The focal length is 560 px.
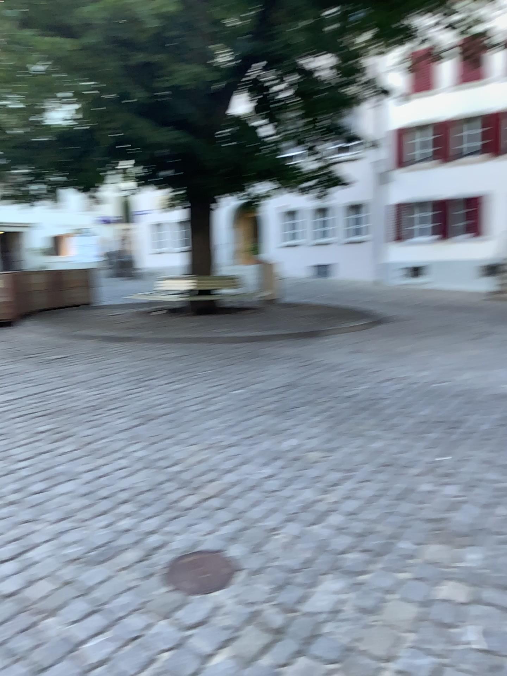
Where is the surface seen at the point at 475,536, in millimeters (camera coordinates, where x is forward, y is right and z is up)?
(2521, 1005, -926)

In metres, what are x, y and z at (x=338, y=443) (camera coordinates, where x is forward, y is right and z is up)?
(3.79, 0.58, -0.77)

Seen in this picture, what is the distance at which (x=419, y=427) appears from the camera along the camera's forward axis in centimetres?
409

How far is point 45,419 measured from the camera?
172 inches

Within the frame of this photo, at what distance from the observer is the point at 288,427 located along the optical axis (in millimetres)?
4141

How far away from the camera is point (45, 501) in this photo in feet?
9.74

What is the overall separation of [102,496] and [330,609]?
4.82 feet

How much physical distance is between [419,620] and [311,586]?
423mm

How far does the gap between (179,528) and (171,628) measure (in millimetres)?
742

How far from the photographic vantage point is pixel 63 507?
114 inches

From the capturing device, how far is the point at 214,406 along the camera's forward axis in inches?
184

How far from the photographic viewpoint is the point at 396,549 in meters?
2.44

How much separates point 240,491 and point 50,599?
3.86 ft

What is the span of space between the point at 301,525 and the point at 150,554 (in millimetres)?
716

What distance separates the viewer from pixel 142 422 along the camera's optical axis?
4289 millimetres

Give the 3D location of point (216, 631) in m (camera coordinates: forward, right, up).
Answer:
(1.94, -0.12, -1.04)

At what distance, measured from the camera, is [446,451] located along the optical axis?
11.8 ft
